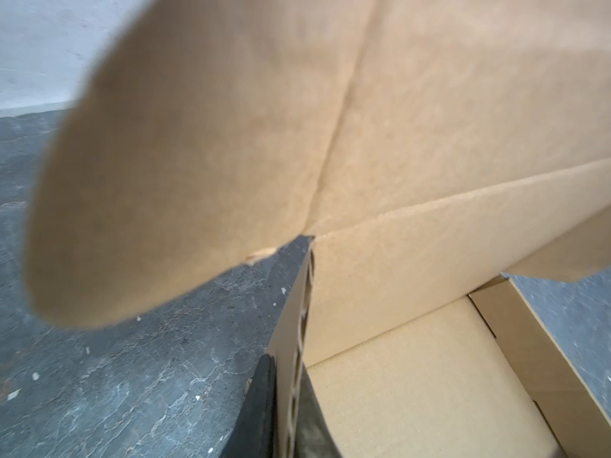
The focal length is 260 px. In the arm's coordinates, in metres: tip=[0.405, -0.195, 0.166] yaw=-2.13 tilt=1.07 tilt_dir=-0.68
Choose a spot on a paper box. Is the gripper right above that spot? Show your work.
Paper box: at (412, 121)
Spot straight below the gripper: (277, 373)
Gap right in the picture ~ 0.008 m
Gap up in the picture ~ 0.029 m
Picture right, in the arm's axes = (cos(yaw), sin(yaw)) = (cos(-2.13), sin(-2.13)) = (-0.531, -0.848)
Picture up, in the arm's axes = (-sin(yaw), cos(yaw)) = (0.848, -0.531)
Move = gap right * picture right + gap up * picture up = 0.008 * (-0.531, -0.848) + 0.029 * (0.848, -0.531) = (0.020, -0.022) m
Target = tip + move = (0.405, -0.195) + (0.020, -0.022) = (0.425, -0.217) m
Distance to move = sqrt(0.020**2 + (-0.022)**2) = 0.030 m
Lined up (within 0.02 m)? 0.030 >= 0.02, so no
